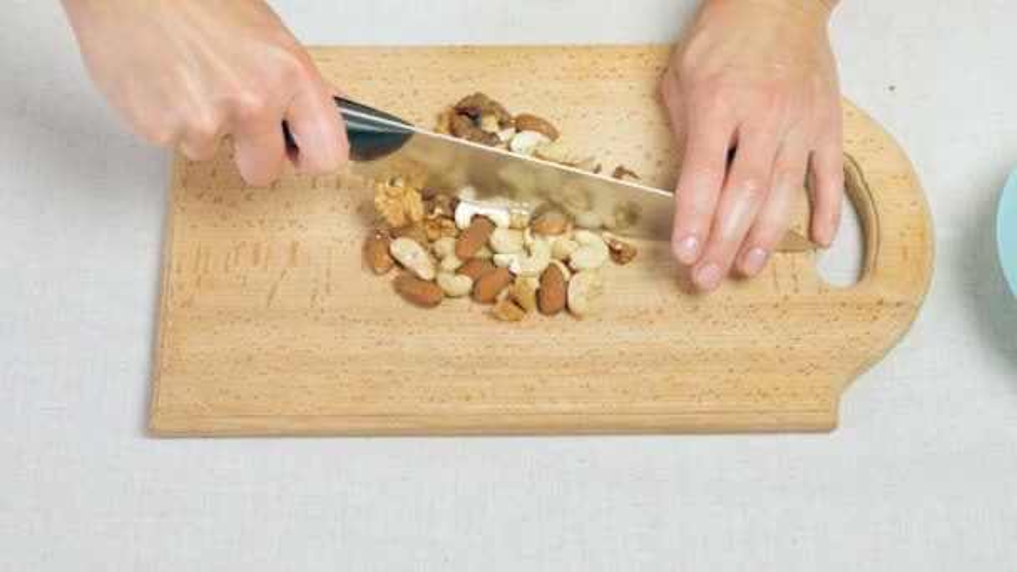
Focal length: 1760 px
estimated depth of the knife at (504,178) - 34.5 in
the pile of mixed nut at (490,231) to the wooden cutting board at (532,373) dist - 3.0 in
estimated 3D distance, the knife handle at (367,131) to the knife at (504,178) - 3.1 in
camera depth of the wooden cutting board at (532,373) - 34.3 in
point (407,390) depth from viewpoint - 34.2 in
depth to the knife handle at (367,131) - 32.9 in
distance between point (209,330) and point (407,390) - 4.1 in
